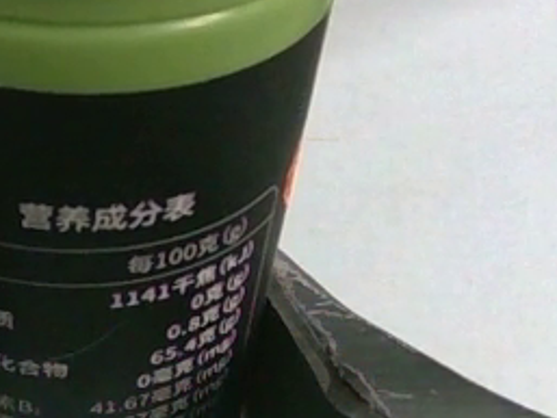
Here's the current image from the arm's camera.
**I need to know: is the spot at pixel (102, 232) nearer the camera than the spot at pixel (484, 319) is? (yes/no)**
yes

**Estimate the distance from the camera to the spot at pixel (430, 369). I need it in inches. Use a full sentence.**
The camera is separated from the spot at pixel (430, 369) by 3.9 inches.

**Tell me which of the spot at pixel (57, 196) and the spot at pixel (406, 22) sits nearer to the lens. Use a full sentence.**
Between the spot at pixel (57, 196) and the spot at pixel (406, 22), the one closer to the camera is the spot at pixel (57, 196).

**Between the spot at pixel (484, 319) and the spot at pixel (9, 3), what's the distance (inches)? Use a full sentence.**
distance from the spot at pixel (484, 319) to the spot at pixel (9, 3) is roughly 12.8 inches

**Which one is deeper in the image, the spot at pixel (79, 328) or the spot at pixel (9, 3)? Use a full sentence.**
Checking the spot at pixel (9, 3) against the spot at pixel (79, 328), the farther from the camera turns out to be the spot at pixel (79, 328).

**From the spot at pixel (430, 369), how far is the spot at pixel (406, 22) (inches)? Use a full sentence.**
As the crow flies, the spot at pixel (430, 369) to the spot at pixel (406, 22) is 13.3 inches.

